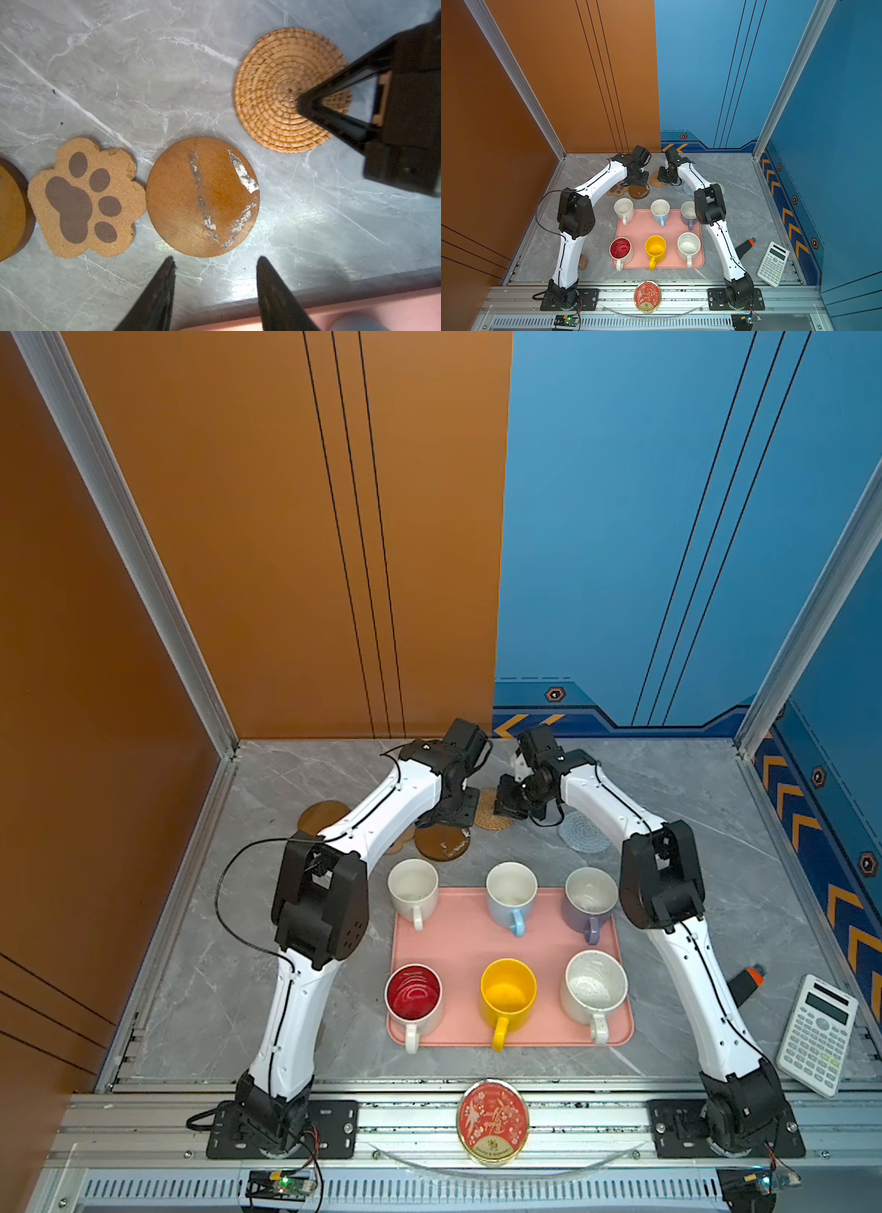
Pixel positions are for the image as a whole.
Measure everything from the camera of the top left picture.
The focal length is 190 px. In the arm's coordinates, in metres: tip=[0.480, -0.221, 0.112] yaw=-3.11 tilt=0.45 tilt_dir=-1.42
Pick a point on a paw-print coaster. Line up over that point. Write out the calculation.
Paw-print coaster: pixel (84, 197)
Going straight down, the gripper lands at: (219, 218)
Error right in the picture: about -0.139 m
Error up in the picture: about 0.016 m
Picture right, in the arm's axes = (cos(yaw), sin(yaw)) = (cos(-3.11), sin(-3.11)) = (-1.000, -0.032)
Picture up, in the arm's axes = (-sin(yaw), cos(yaw)) = (0.032, -1.000)
Move = error right * picture right + error up * picture up = -0.139 * (-1.000, -0.032) + 0.016 * (0.032, -1.000) = (0.140, -0.012) m
Goal = tip + move = (0.480, -0.221) + (0.140, -0.012) = (0.620, -0.233) m
Length of the move = sqrt(0.140^2 + (-0.012)^2) = 0.141 m
Lined up to begin with (within 0.02 m)? 0.141 >= 0.02, so no
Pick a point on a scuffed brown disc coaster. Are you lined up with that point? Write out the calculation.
Scuffed brown disc coaster: pixel (201, 197)
Going straight down, the gripper lands at: (219, 218)
Error right in the picture: about -0.017 m
Error up in the picture: about 0.019 m
Picture right, in the arm's axes = (cos(yaw), sin(yaw)) = (cos(-3.11), sin(-3.11)) = (-1.000, -0.032)
Picture up, in the arm's axes = (-sin(yaw), cos(yaw)) = (0.032, -1.000)
Move = error right * picture right + error up * picture up = -0.017 * (-1.000, -0.032) + 0.019 * (0.032, -1.000) = (0.018, -0.018) m
Goal = tip + move = (0.480, -0.221) + (0.018, -0.018) = (0.498, -0.239) m
Length of the move = sqrt(0.018^2 + (-0.018)^2) = 0.025 m
Lined up (within 0.02 m)? 0.025 >= 0.02, so no
